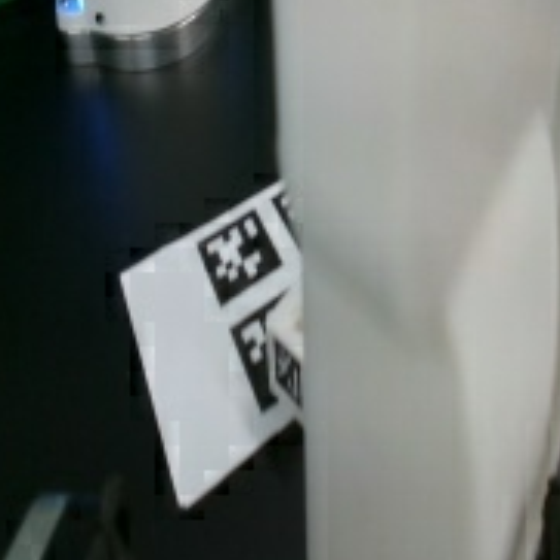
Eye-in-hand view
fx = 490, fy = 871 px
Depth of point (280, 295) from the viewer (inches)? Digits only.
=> 13
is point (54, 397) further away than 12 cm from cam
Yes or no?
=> Yes.
